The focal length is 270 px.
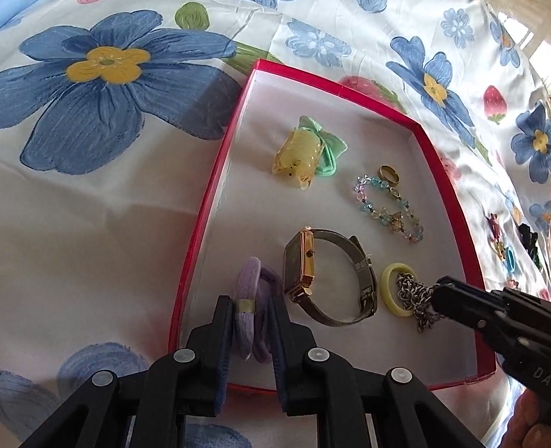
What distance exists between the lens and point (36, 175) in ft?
0.377

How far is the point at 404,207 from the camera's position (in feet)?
0.738

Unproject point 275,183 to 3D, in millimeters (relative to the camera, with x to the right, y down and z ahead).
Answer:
(0, -28, 188)

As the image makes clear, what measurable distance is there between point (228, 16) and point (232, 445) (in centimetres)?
44.3

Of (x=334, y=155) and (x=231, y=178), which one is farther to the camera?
(x=334, y=155)

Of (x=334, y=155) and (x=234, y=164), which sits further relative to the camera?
(x=334, y=155)

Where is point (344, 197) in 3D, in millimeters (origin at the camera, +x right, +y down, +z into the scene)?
(53, -20, 204)

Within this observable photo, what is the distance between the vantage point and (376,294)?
0.510 ft

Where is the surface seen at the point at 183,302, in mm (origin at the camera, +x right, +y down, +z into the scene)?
(-38, 33, 105)

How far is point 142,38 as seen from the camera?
0.727 feet

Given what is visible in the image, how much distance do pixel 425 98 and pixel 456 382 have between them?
0.495 m

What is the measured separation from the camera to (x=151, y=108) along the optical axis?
177mm

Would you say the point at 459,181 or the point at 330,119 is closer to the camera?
the point at 330,119

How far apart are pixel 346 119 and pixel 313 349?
0.259 meters

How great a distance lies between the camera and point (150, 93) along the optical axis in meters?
0.186

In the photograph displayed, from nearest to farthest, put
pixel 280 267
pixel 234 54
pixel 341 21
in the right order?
pixel 280 267
pixel 234 54
pixel 341 21

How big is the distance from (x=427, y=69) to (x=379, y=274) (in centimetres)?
56.7

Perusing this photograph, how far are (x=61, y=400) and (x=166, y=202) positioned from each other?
11.8 cm

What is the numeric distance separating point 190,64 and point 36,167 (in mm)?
173

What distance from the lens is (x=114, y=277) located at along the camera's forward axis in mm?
111

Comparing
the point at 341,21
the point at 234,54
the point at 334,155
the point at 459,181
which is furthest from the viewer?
the point at 341,21

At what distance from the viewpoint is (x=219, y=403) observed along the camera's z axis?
0.206 feet

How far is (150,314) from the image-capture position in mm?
110
